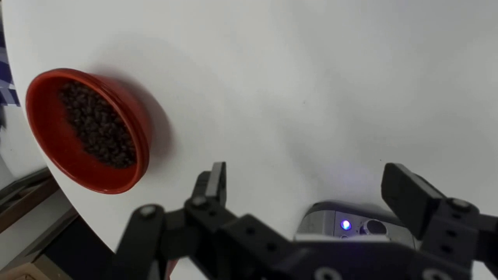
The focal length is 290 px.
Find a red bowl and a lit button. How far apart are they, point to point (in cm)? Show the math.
Red bowl: pixel (140, 128), depth ≈ 33.8 cm
Lit button: pixel (346, 225), depth ≈ 32.0 cm
Offset in the image plane ≈ 26.2 cm
Depth offset = 33.8 - 32.0 = 1.8 cm
Straight-line distance = √(offset in the image plane² + depth offset²) = √(26.2² + 1.8²) = 26.3 cm
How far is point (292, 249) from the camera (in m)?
0.085
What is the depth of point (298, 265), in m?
0.075
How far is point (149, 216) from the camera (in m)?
0.103
